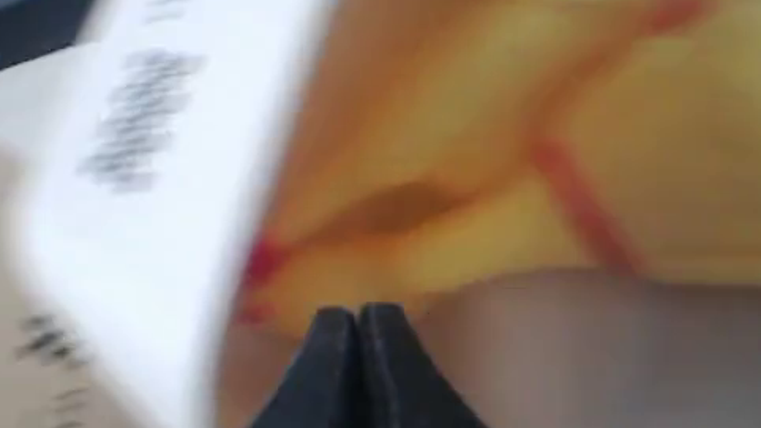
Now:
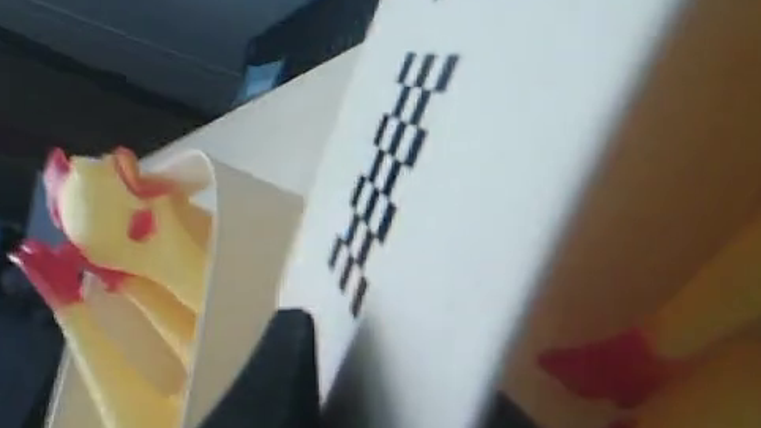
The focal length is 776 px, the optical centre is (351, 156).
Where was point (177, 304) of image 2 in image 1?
out of view
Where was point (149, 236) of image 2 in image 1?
out of view
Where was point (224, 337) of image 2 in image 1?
out of view
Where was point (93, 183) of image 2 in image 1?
out of view
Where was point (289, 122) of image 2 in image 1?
[6, 105]
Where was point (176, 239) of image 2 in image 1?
out of view
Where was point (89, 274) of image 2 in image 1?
out of view
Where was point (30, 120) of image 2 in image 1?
out of view
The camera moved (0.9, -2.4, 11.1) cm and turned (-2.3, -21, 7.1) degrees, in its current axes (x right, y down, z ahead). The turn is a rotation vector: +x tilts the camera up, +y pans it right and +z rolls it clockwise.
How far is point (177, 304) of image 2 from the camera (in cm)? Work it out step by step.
Same point in image 1: out of view, so can't triangulate
Depth by eye ≈ 42.3 cm
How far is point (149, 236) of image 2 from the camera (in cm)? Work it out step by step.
Same point in image 1: out of view, so can't triangulate
Depth by eye ≈ 40.3 cm
